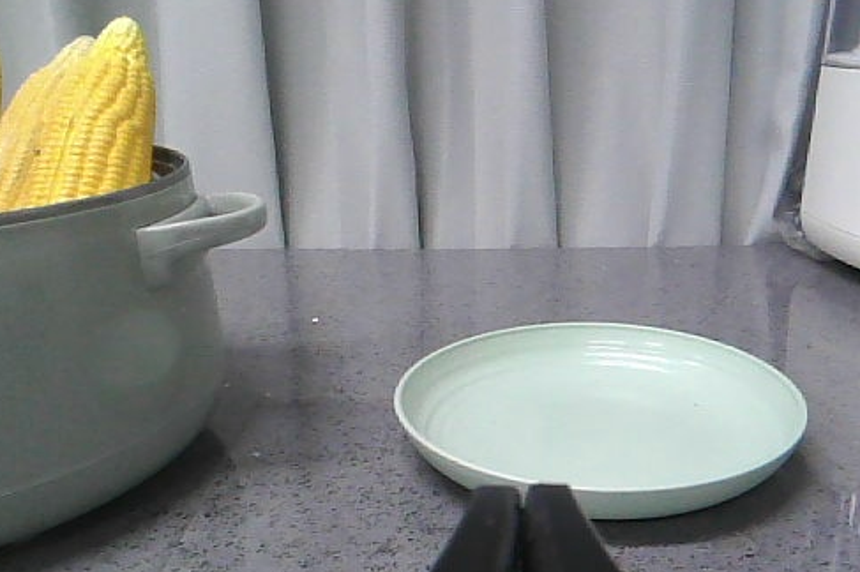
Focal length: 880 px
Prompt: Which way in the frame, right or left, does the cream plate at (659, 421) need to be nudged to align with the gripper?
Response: left

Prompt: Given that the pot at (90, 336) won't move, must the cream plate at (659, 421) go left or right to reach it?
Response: left

